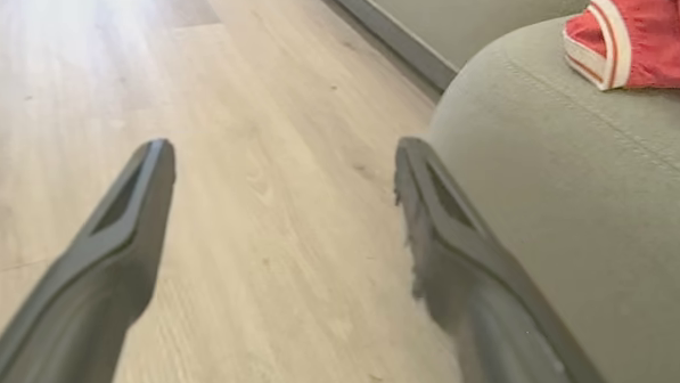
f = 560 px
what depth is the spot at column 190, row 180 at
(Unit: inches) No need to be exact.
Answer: 33 in.
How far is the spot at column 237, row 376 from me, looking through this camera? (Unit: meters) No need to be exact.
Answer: 0.63 m.
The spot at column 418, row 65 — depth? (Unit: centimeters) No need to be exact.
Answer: 105 cm.
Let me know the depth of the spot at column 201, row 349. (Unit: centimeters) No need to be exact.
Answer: 65 cm.
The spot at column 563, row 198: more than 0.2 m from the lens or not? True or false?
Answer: True.
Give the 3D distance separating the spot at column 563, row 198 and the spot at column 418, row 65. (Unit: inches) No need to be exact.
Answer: 25 in.
